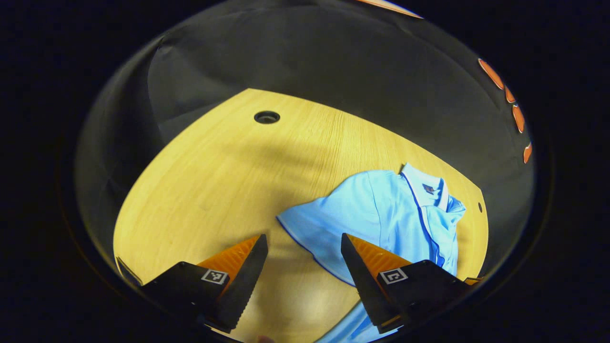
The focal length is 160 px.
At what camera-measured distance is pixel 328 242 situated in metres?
0.17

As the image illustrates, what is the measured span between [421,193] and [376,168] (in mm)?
117

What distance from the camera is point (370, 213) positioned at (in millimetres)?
211

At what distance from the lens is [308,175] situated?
9.36 inches

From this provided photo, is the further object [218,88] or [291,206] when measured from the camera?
[218,88]

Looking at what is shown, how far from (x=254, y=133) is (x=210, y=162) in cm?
10.8

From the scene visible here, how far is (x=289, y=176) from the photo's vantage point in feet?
0.76

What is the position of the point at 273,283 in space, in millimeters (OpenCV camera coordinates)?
(-37, 146, 136)

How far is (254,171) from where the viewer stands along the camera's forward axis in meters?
0.23

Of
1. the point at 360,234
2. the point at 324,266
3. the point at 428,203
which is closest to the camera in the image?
the point at 324,266

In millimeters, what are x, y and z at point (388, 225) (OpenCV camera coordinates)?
(131, 88, 202)

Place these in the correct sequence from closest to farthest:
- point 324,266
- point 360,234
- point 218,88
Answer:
point 324,266 → point 360,234 → point 218,88

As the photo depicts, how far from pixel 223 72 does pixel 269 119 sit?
8.80 inches

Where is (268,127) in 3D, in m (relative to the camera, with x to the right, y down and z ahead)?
(-0.076, -0.114, 0.295)

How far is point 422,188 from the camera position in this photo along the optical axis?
0.26 meters

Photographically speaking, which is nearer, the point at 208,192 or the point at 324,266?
the point at 324,266

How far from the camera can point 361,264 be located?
3.54 inches

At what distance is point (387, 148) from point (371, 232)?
0.24 meters

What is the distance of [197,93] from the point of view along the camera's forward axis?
0.944ft

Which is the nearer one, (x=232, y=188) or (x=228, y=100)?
(x=232, y=188)

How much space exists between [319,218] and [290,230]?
0.138 feet

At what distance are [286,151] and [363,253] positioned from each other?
0.21m

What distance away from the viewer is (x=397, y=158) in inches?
12.44
